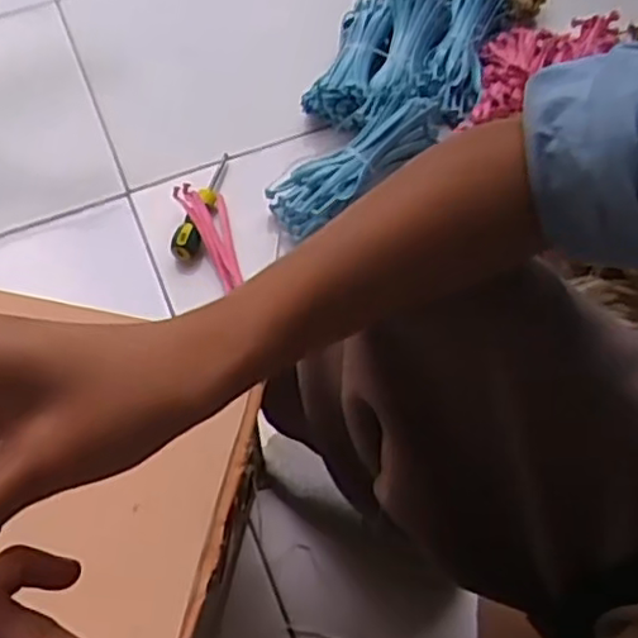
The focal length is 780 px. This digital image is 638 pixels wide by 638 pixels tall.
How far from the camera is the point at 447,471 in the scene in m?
0.425

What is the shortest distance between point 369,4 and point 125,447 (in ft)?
2.818

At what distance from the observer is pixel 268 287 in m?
0.263

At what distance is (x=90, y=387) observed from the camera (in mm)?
217

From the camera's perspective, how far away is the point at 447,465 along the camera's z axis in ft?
1.393

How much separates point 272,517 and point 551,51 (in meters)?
0.608

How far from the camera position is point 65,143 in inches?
56.68

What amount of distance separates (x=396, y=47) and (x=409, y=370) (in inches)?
24.81

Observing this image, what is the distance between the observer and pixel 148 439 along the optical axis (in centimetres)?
22.9

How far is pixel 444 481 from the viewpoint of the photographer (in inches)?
16.75

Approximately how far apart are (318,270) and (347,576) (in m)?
0.489

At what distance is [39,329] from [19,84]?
1212mm

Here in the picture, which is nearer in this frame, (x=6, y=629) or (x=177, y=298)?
(x=6, y=629)

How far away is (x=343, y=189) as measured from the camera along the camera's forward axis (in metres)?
0.826

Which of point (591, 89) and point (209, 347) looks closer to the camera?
point (209, 347)

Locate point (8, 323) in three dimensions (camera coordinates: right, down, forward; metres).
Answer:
(-0.089, 0.001, 0.214)

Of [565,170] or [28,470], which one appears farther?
[565,170]

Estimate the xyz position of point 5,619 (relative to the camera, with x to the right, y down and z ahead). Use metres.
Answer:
(-0.090, 0.087, 0.216)

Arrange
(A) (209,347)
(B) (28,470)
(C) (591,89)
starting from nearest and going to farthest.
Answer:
1. (B) (28,470)
2. (A) (209,347)
3. (C) (591,89)

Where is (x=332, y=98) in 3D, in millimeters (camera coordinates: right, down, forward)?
(13, -252, 893)

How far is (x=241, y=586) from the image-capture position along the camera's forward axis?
2.237 ft

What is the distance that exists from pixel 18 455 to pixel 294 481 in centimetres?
52.0

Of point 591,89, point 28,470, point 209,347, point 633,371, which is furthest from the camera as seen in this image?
point 633,371
